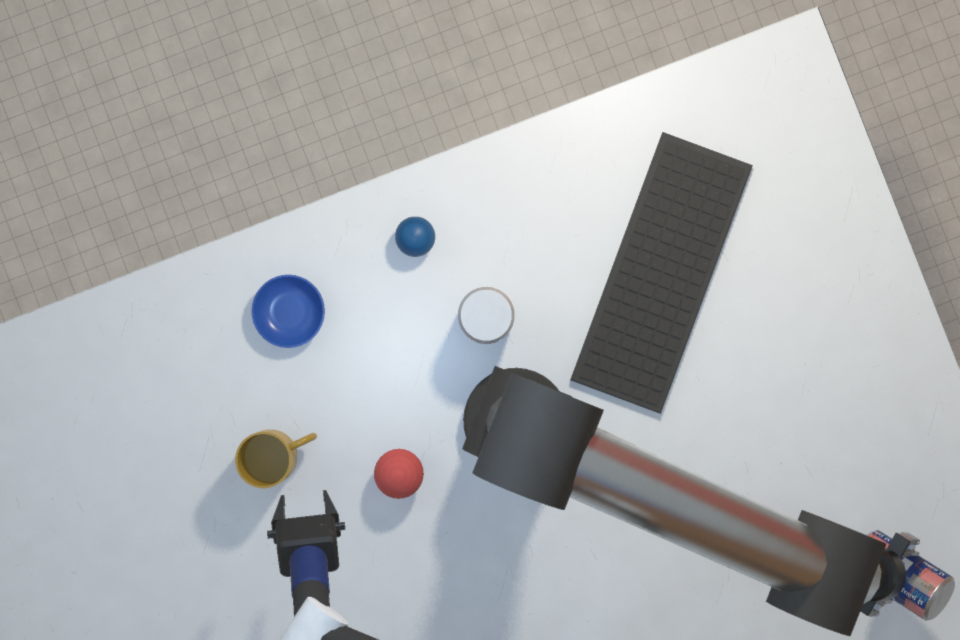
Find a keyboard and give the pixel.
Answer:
[661, 272]

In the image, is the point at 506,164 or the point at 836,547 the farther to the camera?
the point at 506,164

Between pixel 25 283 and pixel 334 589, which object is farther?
pixel 25 283

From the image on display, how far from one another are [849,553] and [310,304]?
2.661 feet

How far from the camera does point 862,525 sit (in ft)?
8.52

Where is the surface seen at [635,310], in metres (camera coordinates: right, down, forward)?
(0.209, -0.013, 2.585)

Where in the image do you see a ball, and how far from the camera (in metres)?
(415, 236), 2.549 metres

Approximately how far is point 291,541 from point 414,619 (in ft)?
1.09

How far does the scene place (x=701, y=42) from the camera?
3.55m

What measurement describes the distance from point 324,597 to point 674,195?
2.445 feet

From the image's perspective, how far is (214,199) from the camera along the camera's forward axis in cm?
354.5

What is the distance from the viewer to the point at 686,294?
258.5cm

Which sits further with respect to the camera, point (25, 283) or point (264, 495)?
point (25, 283)

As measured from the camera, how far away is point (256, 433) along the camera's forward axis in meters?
2.52

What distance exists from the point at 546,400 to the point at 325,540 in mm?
431

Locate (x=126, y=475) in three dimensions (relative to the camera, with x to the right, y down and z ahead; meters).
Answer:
(-0.478, 0.210, 2.598)

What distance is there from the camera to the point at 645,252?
101.82 inches

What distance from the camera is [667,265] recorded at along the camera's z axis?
8.484 feet

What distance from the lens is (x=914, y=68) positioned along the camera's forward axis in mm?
3548
